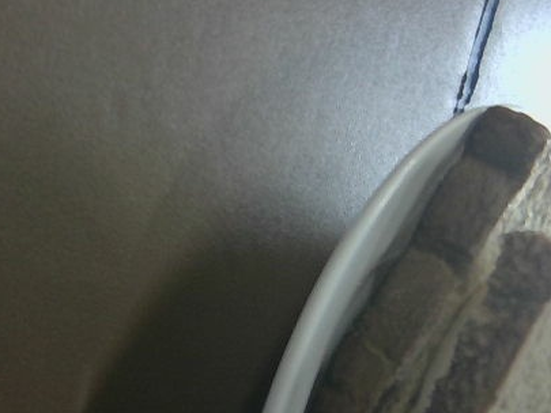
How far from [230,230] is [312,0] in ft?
0.205

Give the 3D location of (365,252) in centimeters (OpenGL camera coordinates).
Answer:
(2.0, -1.0, -14.6)

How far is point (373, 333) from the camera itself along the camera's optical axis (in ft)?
0.496

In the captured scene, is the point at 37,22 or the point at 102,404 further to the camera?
the point at 102,404

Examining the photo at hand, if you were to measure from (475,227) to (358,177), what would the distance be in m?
0.044

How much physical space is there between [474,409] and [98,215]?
0.087 metres

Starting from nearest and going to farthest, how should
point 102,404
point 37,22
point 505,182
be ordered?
point 37,22, point 102,404, point 505,182

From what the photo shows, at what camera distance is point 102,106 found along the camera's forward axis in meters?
0.119

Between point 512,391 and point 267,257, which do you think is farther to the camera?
point 267,257

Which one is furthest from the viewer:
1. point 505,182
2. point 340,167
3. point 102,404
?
point 340,167

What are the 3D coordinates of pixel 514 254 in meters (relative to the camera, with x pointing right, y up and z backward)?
(0.054, -0.011, -0.149)

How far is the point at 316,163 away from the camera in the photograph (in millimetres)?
172

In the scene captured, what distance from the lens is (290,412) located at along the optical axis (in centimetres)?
13.7

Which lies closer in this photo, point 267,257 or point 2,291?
point 2,291

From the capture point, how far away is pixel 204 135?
5.53 inches

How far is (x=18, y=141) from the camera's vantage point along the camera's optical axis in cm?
10.8

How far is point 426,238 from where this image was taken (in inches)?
6.15

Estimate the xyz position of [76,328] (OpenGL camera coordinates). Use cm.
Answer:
(-3.9, -2.4, -12.3)

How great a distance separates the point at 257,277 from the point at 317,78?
0.055 meters

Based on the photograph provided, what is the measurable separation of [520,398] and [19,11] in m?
0.126

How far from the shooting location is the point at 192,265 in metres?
0.144

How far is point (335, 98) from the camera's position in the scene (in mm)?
174

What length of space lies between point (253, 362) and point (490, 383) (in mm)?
57
